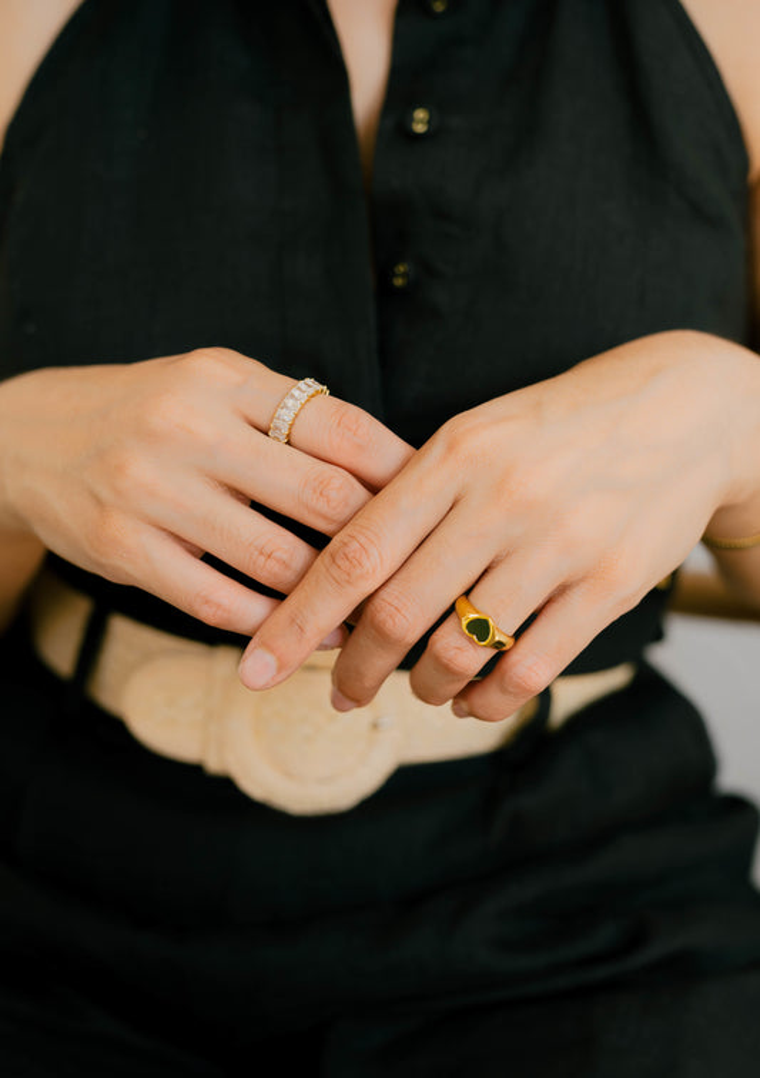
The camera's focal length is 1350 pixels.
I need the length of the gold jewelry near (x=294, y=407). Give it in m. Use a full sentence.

Measured end to end, the gold jewelry near (x=294, y=407) is approximately 0.020 metres.

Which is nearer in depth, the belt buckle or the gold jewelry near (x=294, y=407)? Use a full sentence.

Between the belt buckle and the gold jewelry near (x=294, y=407), the one closer to the camera is the gold jewelry.

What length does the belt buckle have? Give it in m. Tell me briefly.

Physically, the belt buckle is about 0.090 metres in length.

